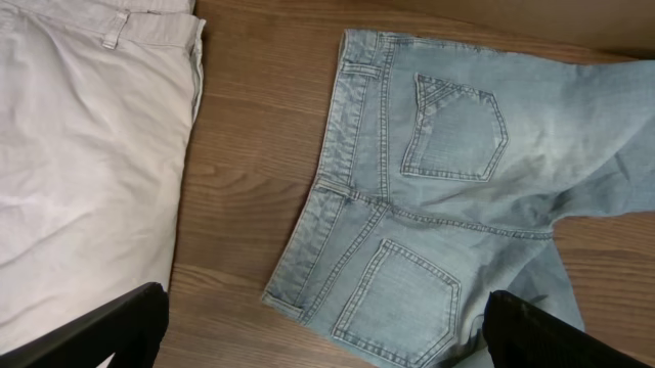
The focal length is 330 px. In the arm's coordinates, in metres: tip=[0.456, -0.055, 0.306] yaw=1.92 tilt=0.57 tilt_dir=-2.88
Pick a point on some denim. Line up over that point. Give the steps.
Denim: pixel (487, 142)
Where the gripper would land: (311, 240)
Error right in the picture ≈ 0.213 m
Error up in the picture ≈ 0.123 m
Picture right, in the arm's axes = (cos(yaw), sin(yaw)) = (cos(1.92), sin(1.92)) = (-0.342, 0.940)
Picture up, in the arm's axes = (-sin(yaw), cos(yaw)) = (-0.940, -0.342)
Move = error right × picture right + error up × picture up = 0.213 × (-0.342, 0.940) + 0.123 × (-0.940, -0.342) = (-0.188, 0.158) m
Target = tip + move = (0.456, -0.055) + (-0.188, 0.158) = (0.268, 0.103) m
Length of the move = √((-0.188)² + 0.158²) = 0.246 m
Already lined up (within 0.02 m)? 0.246 ≥ 0.02, so no
